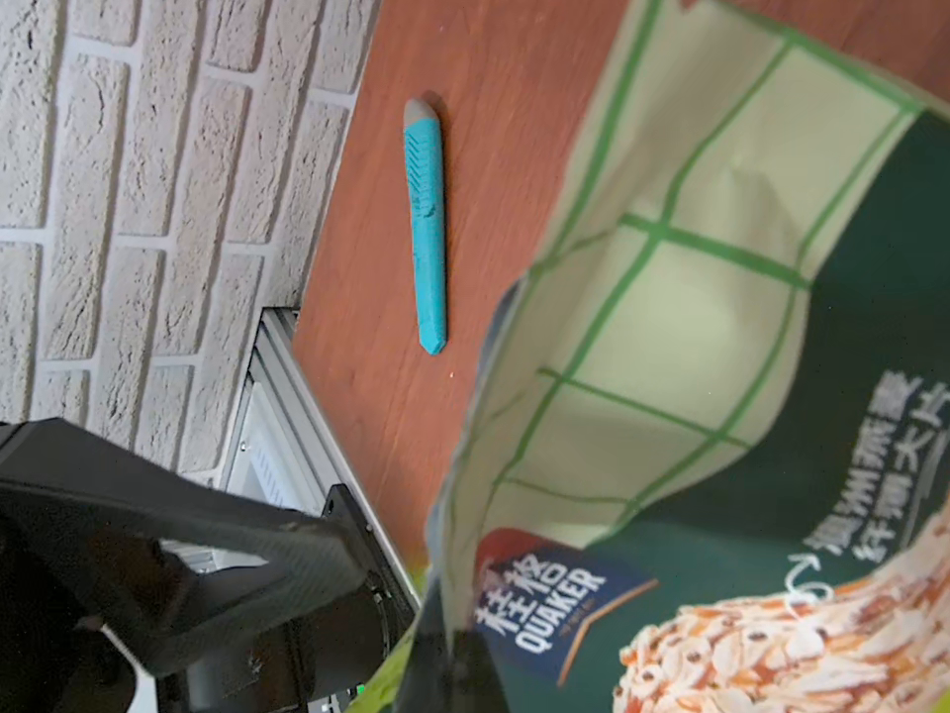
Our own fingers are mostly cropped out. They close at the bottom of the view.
- What forward advance puts the fingertips level with the teal utility knife?
- That'd be 13.4 in.
- What's the lateral misalignment of the teal utility knife relative to the jaws?
- For the teal utility knife: 0.9 in left.
